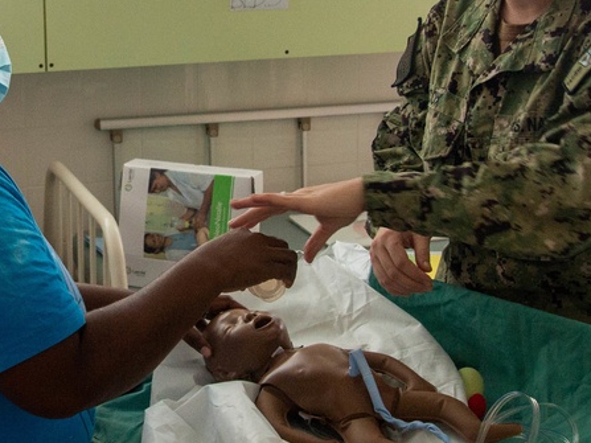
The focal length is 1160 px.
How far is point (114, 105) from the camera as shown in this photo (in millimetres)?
3378

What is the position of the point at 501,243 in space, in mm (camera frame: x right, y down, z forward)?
(288, 32, 1671)

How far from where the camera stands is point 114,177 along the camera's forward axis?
3418 mm

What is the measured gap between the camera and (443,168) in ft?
5.60

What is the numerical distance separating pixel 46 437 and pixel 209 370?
0.49 metres

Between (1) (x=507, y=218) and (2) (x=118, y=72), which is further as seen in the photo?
(2) (x=118, y=72)

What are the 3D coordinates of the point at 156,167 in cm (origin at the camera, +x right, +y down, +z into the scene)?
(-36, -14, 301)

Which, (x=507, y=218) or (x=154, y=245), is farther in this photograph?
(x=154, y=245)

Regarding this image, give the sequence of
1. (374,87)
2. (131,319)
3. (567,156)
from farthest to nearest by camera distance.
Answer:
1. (374,87)
2. (567,156)
3. (131,319)

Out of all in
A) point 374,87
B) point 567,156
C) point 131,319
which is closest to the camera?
point 131,319

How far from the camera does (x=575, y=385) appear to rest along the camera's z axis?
169cm

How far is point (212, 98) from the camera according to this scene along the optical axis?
137 inches

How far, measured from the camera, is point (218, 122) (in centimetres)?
345

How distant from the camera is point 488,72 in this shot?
6.05 ft

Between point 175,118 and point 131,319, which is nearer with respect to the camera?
point 131,319

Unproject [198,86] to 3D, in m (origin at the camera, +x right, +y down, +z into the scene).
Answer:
(-0.29, -0.40, 3.44)

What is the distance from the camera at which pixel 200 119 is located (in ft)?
11.2

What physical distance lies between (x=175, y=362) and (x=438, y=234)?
46 cm

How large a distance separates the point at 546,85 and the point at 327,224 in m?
0.38

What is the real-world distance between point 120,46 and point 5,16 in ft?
1.03

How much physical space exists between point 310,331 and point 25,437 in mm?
735

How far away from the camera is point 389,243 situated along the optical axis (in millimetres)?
1937

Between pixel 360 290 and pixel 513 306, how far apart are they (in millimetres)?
284
